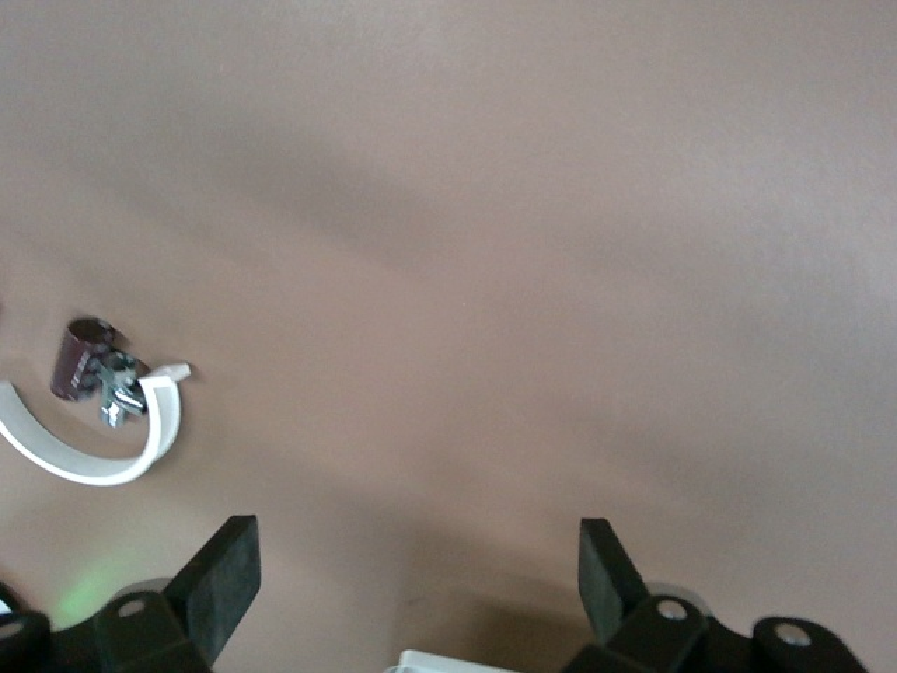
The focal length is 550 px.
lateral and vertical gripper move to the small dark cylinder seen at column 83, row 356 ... 10.1 inches to the left, 1.3 inches up
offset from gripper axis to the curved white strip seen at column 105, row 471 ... 11.0 inches to the left, 2.7 inches down
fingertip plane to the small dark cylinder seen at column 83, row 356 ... 9.0 inches
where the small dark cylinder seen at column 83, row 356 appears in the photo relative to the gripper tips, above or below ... above
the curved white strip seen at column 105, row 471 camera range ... 17.6 inches
